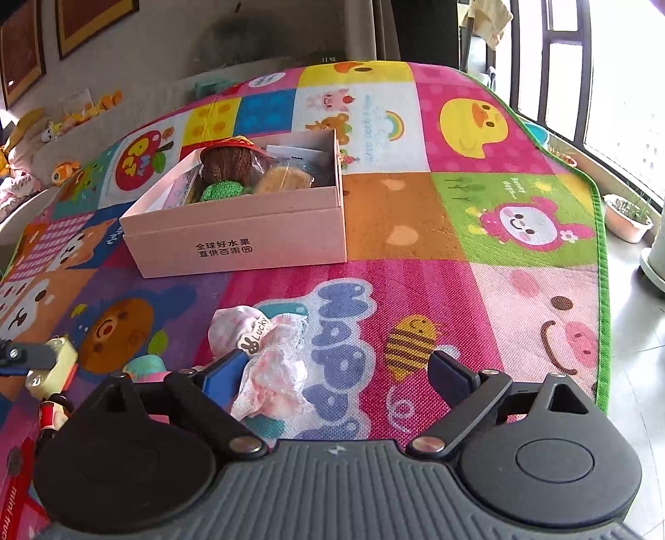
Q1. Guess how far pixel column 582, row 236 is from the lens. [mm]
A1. Estimated at 256mm.

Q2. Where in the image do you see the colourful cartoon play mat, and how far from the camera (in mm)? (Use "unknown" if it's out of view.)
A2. column 416, row 233, 281mm

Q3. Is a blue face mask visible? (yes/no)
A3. no

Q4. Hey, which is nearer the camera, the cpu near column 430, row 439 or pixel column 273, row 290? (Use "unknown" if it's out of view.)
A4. unknown

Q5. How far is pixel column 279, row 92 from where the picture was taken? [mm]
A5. About 451mm from the camera.

